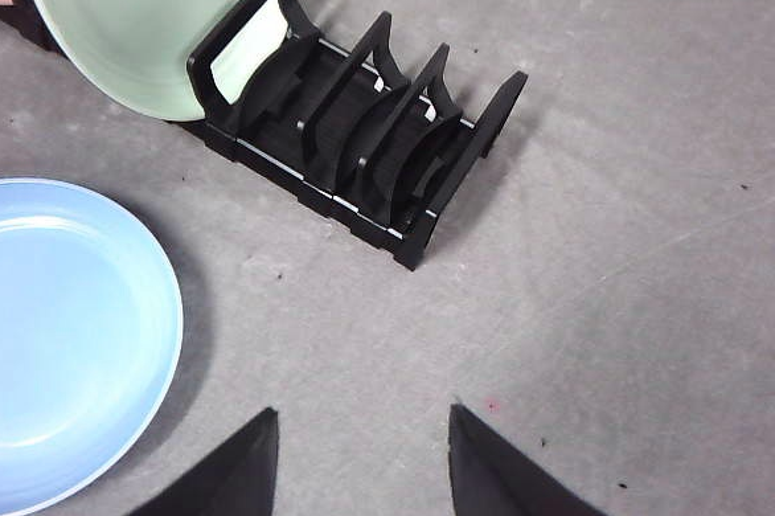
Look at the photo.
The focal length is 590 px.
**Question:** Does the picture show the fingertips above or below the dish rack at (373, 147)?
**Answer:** Below

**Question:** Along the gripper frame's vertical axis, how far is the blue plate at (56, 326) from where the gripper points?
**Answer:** Down by 82 mm

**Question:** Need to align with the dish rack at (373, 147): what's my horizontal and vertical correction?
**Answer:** Right by 6 mm, up by 21 mm

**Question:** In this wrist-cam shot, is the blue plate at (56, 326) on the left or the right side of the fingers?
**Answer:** Left

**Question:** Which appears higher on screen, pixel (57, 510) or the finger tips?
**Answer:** The finger tips

